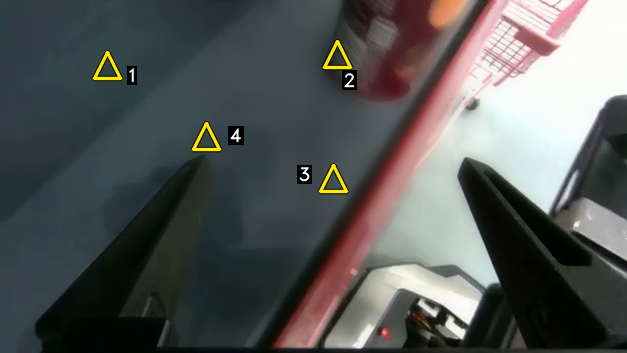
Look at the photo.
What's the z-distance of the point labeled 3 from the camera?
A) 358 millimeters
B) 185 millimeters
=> B
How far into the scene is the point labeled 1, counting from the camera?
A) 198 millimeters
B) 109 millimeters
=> A
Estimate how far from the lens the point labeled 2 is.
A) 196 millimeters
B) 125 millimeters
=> A
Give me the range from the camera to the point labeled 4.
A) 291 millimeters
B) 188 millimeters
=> B
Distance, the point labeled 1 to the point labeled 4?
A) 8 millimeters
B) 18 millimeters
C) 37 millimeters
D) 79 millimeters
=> D
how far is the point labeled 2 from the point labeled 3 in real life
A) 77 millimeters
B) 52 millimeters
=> A
